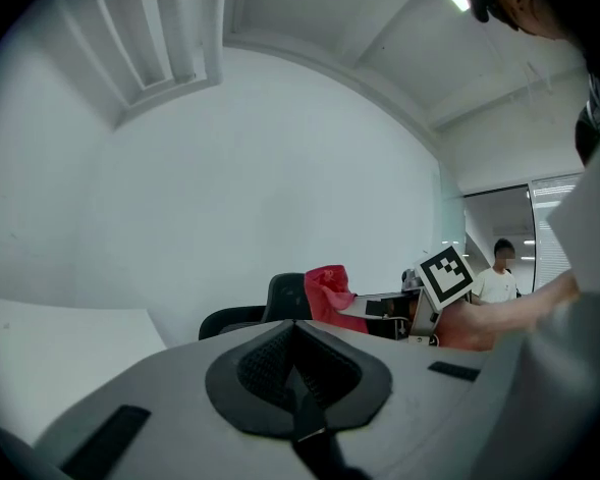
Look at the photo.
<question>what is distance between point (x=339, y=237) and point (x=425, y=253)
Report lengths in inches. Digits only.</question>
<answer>36.2</answer>
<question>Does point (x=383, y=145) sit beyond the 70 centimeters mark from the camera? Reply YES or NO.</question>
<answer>YES</answer>
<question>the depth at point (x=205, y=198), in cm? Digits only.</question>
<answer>60.0</answer>
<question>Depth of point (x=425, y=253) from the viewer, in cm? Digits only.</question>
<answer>111.9</answer>
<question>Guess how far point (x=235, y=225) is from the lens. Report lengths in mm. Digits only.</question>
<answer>643</answer>
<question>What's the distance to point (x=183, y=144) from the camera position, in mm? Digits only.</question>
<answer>565</answer>
